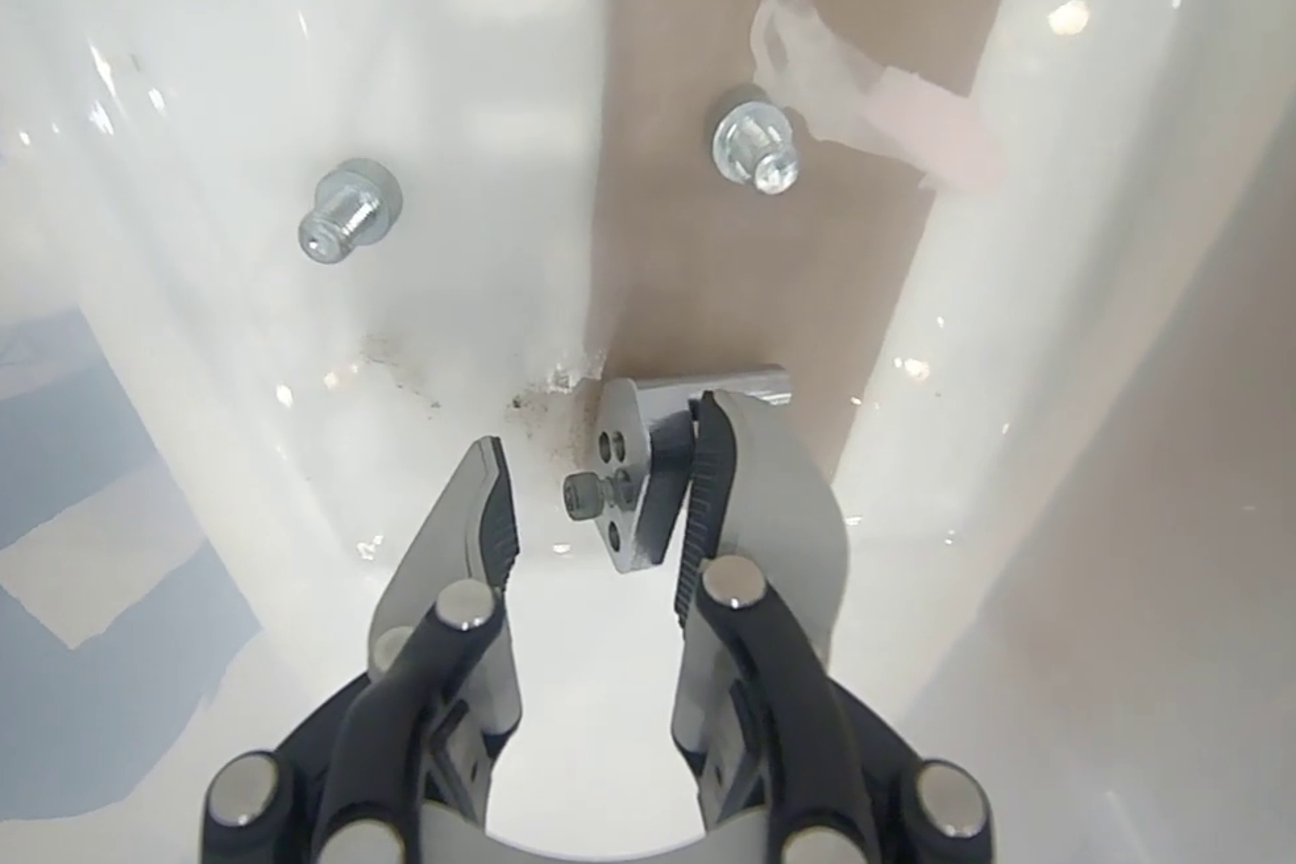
How wide is the silver bolt, so I know how far to open the claw?
=> 1.2 centimetres.
Give the depth of the small silver drilled metal block relative to the camera.
=> 12.5 centimetres.
